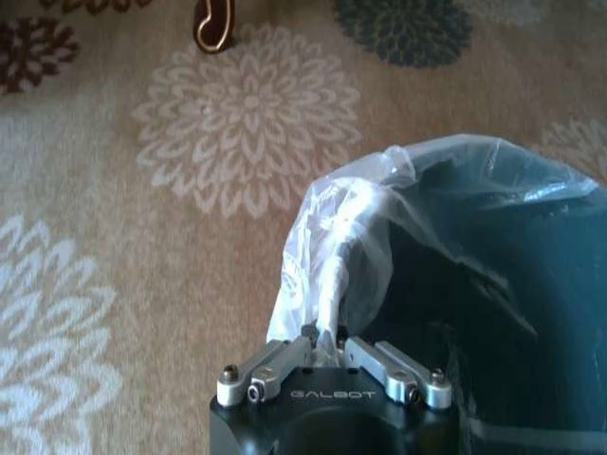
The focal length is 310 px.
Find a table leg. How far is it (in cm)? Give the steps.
Location: (213, 23)
Edges: (193, 27), (232, 27)
Size in pixels = 232 - 193 = 39 px
Actual size ≈ 8.3 cm
Distance = focal length * actual size / size in pixels = 310 * 8.3 / 39 = 66.0 cm
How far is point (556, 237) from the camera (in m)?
0.212
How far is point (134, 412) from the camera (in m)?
0.370
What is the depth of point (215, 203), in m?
0.514
